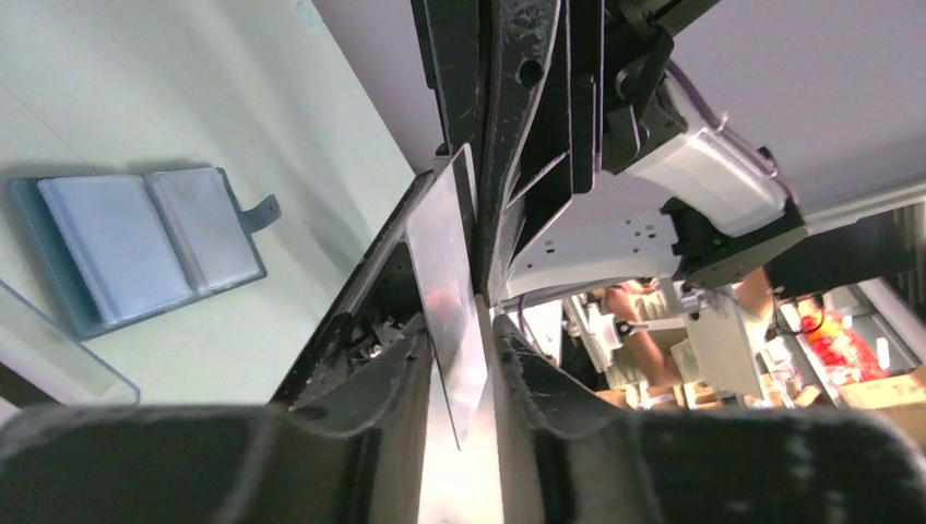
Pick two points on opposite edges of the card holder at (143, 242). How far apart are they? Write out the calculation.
Real span ≈ 14.4 cm
Edge pixels: (40, 262), (233, 195)
Span in pixels = √((233 - 40)² + (262 - 195)²) = 204 px
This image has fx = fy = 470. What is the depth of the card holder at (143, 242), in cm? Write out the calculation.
Distance = focal length × real span / span in pixels = 470 × 14.4 / 204 = 33.2 cm
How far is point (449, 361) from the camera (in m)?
0.14
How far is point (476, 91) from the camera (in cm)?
16.6
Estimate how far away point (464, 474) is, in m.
0.62
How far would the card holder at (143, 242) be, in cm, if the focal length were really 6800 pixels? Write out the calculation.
Distance = focal length × real span / span in pixels = 6800 × 14.4 / 204 = 480.0 cm
